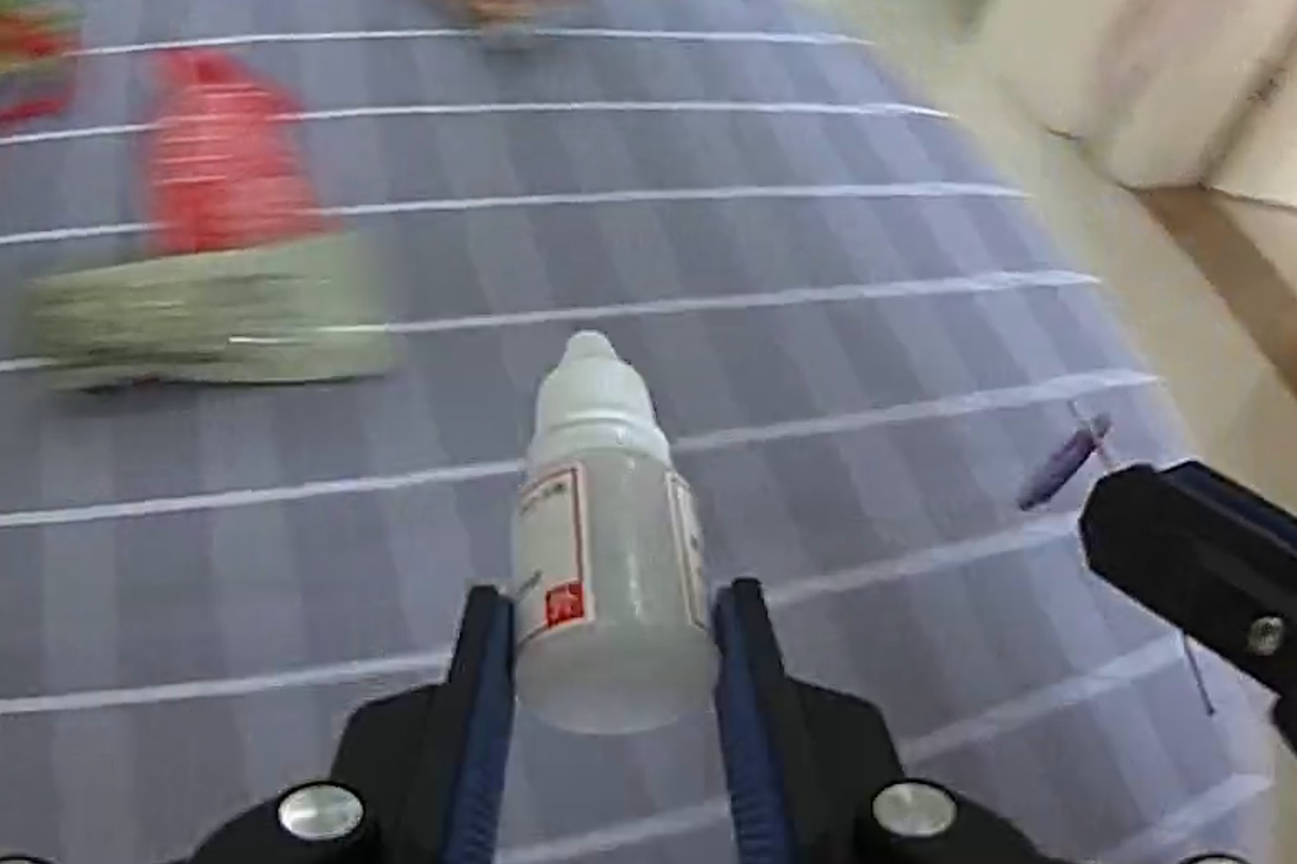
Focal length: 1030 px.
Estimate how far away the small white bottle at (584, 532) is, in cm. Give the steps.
True size ≈ 2.3 cm
Edges: (513, 534), (698, 530)
Apparent size = sqrt((698 - 513)^2 + (534 - 530)^2) = 185 px
Distance from the camera = focal length * true size / apparent size = 1030 * 2.3 / 185 = 12.8 cm
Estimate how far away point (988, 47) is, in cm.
188.4
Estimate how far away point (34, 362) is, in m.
0.194
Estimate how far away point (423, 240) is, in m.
0.240
